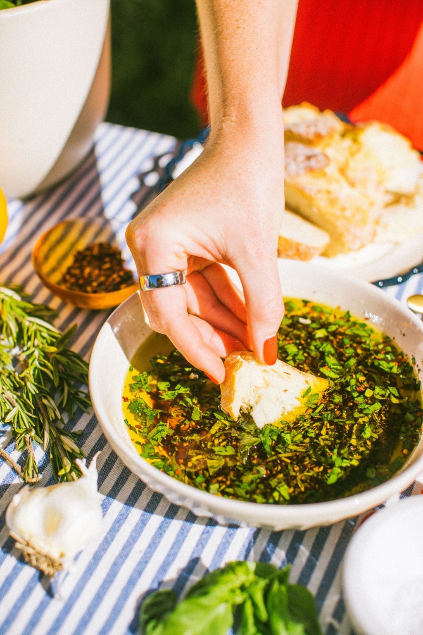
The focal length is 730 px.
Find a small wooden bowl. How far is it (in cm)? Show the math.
Position in the image: (64, 254)
Endpoints: (54, 226), (103, 309)
Size in the image = √((103 - 54)² + (309 - 226)²) = 96 px
Actual size ≈ 5.6 cm
Distance from the camera = focal length · actual size / size in the image = 730 · 5.6 / 96 = 42.6 cm
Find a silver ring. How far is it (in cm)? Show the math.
Position in the image: (162, 280)
Endpoints: (139, 284), (184, 277)
Size in the image = √((184 - 139)² + (284 - 277)²) = 46 px
Actual size ≈ 2.1 cm
Distance from the camera = focal length · actual size / size in the image = 730 · 2.1 / 46 = 33.3 cm
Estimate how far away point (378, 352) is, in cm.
36.7
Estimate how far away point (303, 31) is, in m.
0.606
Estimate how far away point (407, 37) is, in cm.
57.5
